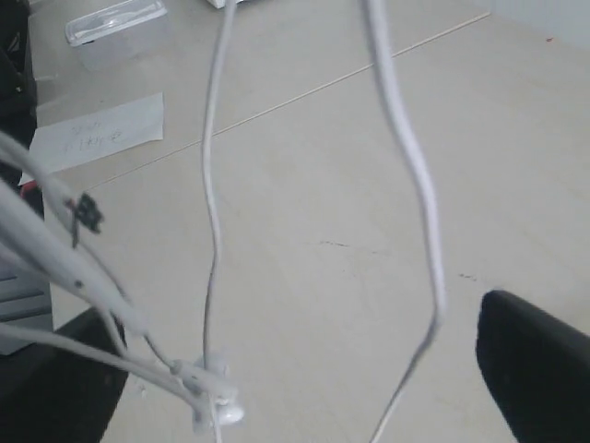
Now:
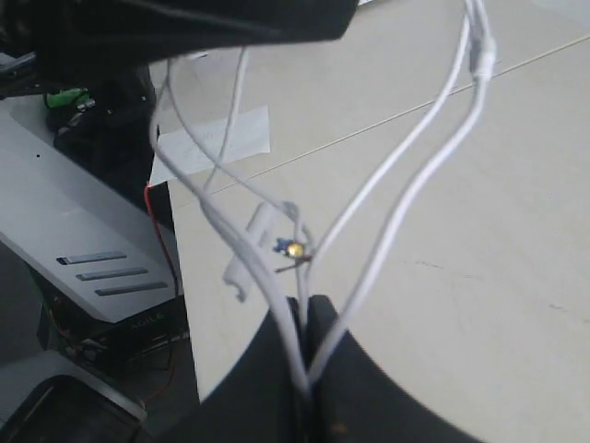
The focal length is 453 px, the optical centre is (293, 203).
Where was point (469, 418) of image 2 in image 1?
[378, 409]
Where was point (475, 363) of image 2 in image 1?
[383, 345]
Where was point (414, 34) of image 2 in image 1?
[318, 19]
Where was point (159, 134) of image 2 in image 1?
[36, 127]
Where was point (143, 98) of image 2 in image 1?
[18, 89]
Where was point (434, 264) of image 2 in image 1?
[339, 243]
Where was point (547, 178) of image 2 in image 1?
[451, 148]
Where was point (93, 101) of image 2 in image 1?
out of view
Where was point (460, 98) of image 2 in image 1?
[364, 76]
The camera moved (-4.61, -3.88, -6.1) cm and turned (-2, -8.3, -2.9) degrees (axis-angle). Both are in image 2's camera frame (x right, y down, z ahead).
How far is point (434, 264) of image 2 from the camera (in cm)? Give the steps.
In image 1: (339, 243)
Lens distortion: small
With the camera's turn undone = (339, 243) rotated by (2, 8.3, 2.9) degrees = (405, 232)
Parallax in y = 232 - 264 = -32 px
Pixels from centre = 232 - 203 = 29 px
Depth = (focal length × move down - pixels from centre × move ahead) / parallax = (453 × (-3.88) - 29 × (-6.1)) / (-32) = (-1757.64 - (-176.9)) / (-32) = -1580.74 / (-32) = 49.4 cm
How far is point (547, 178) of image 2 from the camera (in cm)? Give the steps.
In image 1: (451, 148)
Lens distortion: small
With the camera's turn undone = (451, 148) rotated by (2, 8.3, 2.9) degrees = (533, 138)
Parallax in y = 138 - 178 = -40 px
Pixels from centre = 138 - 203 = -65 px
Depth = (focal length × move down - pixels from centre × move ahead) / parallax = (453 × (-3.88) - (-65) × (-6.1)) / (-40) = (-1757.64 - 396.5) / (-40) = -2154.14 / (-40) = 53.9 cm
